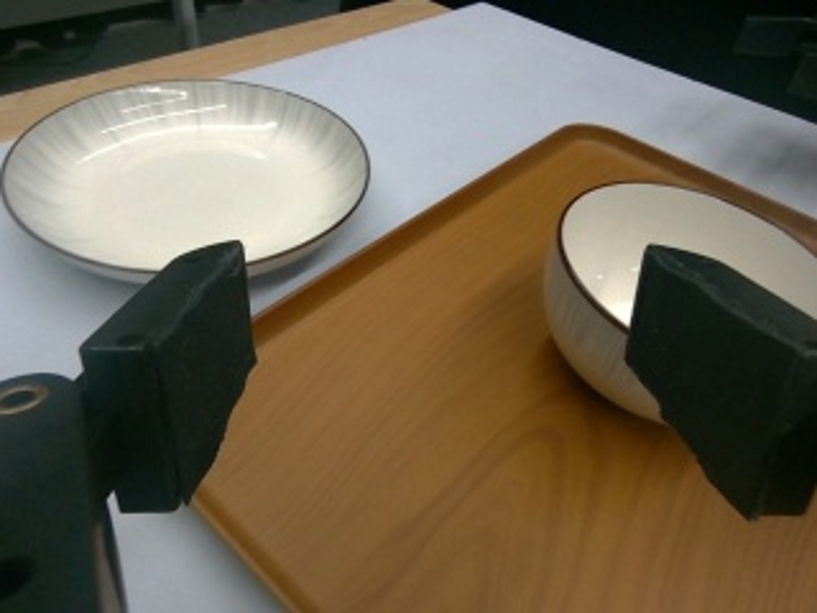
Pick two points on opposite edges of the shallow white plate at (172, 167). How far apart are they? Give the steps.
True size ~ 17.5 cm
Opposite edges: (1, 188), (368, 170)
Size in the image = sqrt((368 - 1)**2 + (188 - 170)**2) = 367 px
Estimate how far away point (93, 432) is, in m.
0.069
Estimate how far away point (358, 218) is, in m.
0.320
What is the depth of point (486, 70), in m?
0.499
